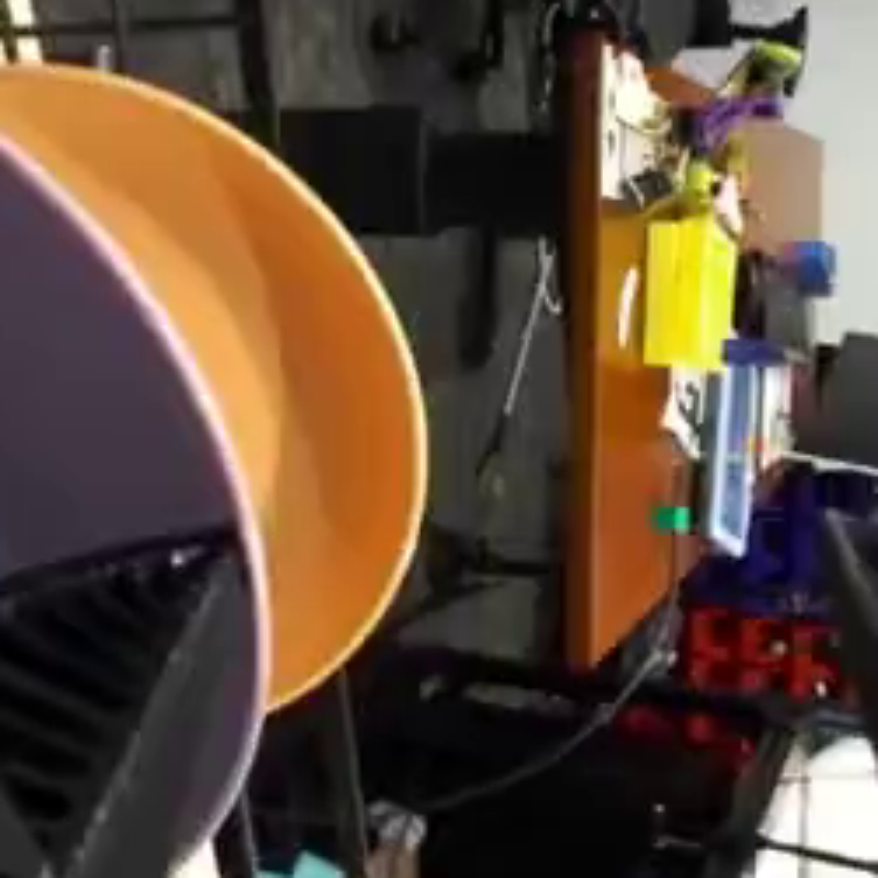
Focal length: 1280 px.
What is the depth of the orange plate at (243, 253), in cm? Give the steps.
True span: about 14.3 cm
Edges: (101, 74), (384, 608)
Span in pixels = sqrt((384 - 101)^2 + (608 - 74)^2) = 604 px
Depth = focal length * true span / span in pixels = 1280 * 14.3 / 604 = 30.3 cm
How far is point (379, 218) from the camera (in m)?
1.596
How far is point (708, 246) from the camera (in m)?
1.566
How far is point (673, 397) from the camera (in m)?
1.753
